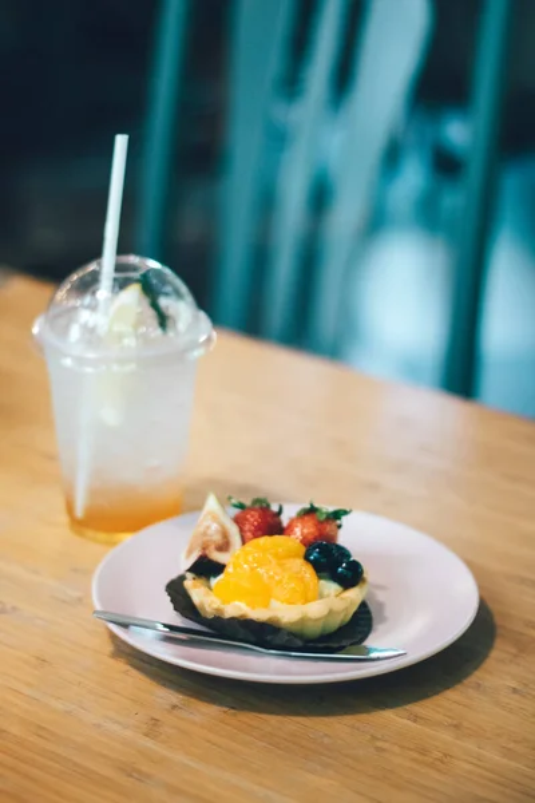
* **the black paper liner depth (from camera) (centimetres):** 80.0
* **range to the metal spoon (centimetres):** 80.5
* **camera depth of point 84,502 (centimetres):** 93.5
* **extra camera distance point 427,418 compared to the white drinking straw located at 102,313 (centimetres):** 21.0
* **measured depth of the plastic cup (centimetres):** 91.9
